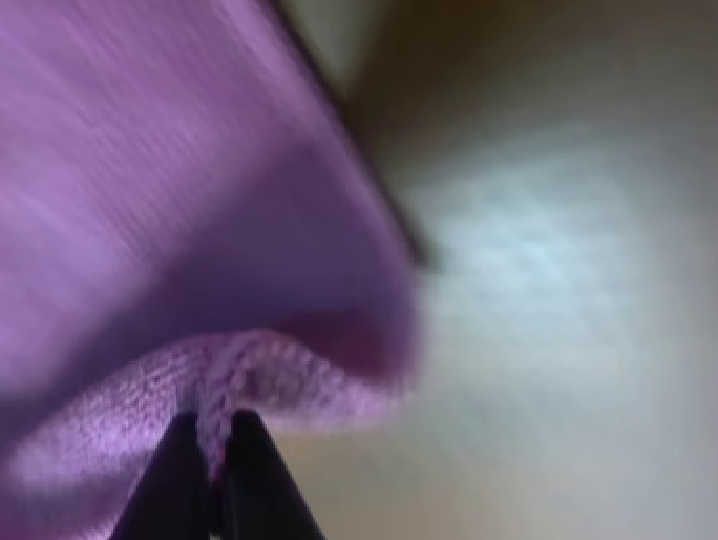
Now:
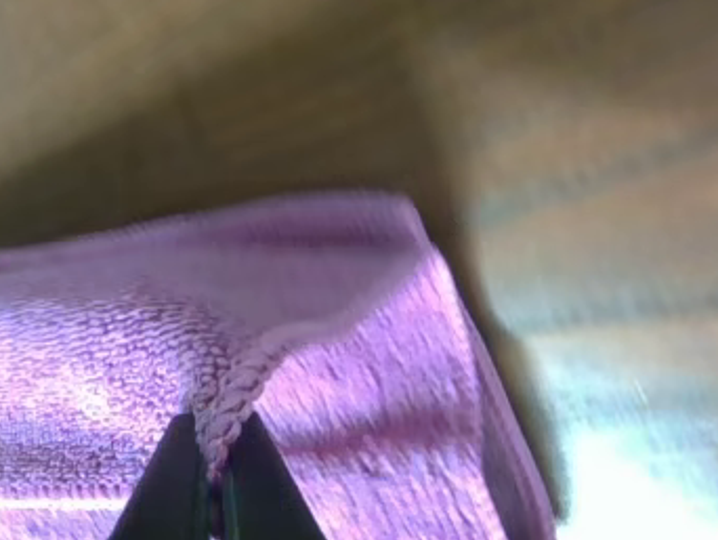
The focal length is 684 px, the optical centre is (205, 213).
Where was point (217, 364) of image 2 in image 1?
moved
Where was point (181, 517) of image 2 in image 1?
on the gripper
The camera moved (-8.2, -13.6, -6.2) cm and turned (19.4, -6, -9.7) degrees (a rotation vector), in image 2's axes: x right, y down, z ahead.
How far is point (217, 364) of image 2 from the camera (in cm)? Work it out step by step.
Same point in image 1: it moved, so can't triangulate
Depth ≈ 10.8 cm
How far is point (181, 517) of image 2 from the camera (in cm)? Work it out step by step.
Same point in image 1: it moves with the camera, so can't triangulate
Depth ≈ 6.5 cm
